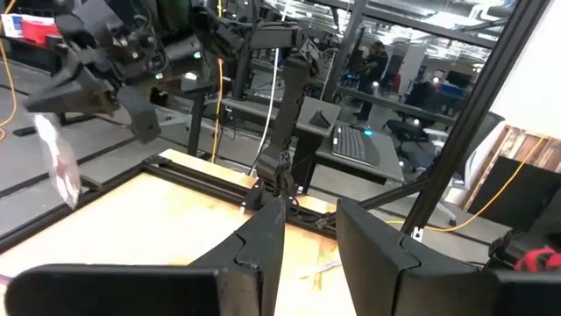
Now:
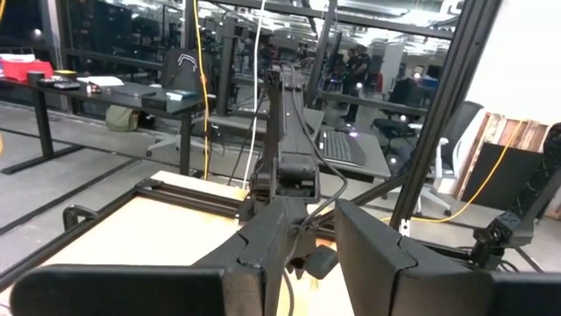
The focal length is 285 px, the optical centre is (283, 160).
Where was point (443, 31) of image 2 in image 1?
[470, 36]
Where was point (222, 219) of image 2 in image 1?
[227, 205]
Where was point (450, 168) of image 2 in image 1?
[461, 178]
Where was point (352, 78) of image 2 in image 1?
[370, 76]
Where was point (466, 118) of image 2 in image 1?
[486, 128]
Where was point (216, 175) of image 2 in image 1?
[223, 159]
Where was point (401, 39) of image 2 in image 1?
[424, 40]
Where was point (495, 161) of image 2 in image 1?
[509, 176]
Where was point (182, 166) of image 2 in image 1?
[191, 146]
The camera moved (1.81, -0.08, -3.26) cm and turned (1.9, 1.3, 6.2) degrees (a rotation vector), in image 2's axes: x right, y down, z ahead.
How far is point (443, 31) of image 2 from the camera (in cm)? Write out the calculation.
In image 1: (470, 36)
Lens distortion: small
Without the rotation = (470, 36) rotated by (-1.9, -1.3, -6.2) degrees = (445, 30)
Disparity in x = 445 − 443 = 2 px, too small to triangulate
Depth ≈ 335.9 cm
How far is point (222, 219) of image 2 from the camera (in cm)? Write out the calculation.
In image 1: (227, 205)
Lens distortion: small
Without the rotation = (227, 205) rotated by (-1.9, -1.3, -6.2) degrees = (226, 221)
Disparity in x = 226 − 222 = 4 px, too small to triangulate
Depth ≈ 79.3 cm
